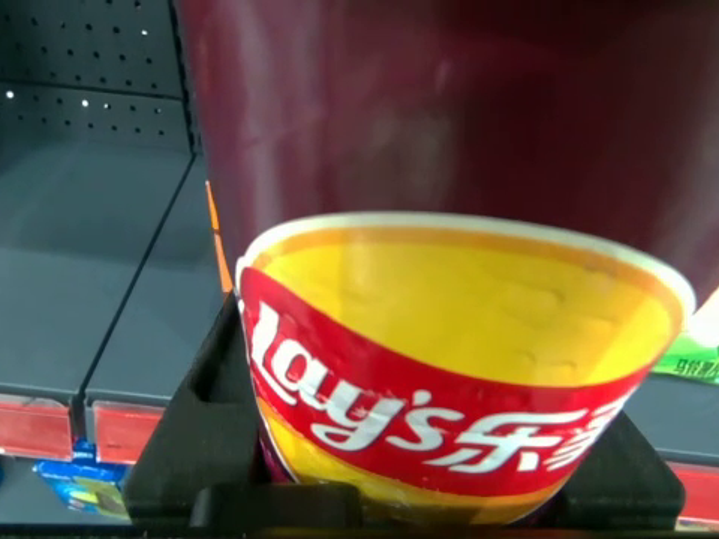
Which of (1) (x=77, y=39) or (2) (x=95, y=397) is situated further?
(1) (x=77, y=39)

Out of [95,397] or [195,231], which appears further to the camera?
[195,231]

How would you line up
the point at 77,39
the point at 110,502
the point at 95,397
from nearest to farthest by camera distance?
the point at 95,397 < the point at 77,39 < the point at 110,502

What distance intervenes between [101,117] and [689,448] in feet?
1.776

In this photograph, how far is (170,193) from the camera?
0.428 metres

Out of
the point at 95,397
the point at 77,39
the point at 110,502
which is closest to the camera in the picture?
the point at 95,397

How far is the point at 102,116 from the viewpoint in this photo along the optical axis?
0.448 m

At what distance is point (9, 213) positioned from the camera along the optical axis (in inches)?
15.66

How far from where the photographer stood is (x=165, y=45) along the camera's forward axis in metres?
0.404

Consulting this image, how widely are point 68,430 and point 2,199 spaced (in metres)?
0.225

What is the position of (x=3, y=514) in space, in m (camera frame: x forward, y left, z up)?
(0.626, 0.467, -0.322)

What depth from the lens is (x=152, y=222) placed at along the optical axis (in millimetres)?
406

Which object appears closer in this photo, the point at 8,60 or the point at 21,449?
the point at 21,449

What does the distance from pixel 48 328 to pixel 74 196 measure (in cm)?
13.6

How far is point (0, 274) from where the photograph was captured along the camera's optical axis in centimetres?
35.8

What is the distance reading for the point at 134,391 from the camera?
1.012 ft

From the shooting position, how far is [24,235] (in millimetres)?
384

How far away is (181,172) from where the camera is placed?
1.466 feet

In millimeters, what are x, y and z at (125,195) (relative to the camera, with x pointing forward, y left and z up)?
(422, 205, 65)

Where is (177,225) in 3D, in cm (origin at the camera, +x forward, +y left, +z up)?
(40.6, 15.2, 3.7)

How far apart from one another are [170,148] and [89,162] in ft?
0.240

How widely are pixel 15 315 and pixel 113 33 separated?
23.9cm

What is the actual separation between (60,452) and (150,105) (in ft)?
0.979
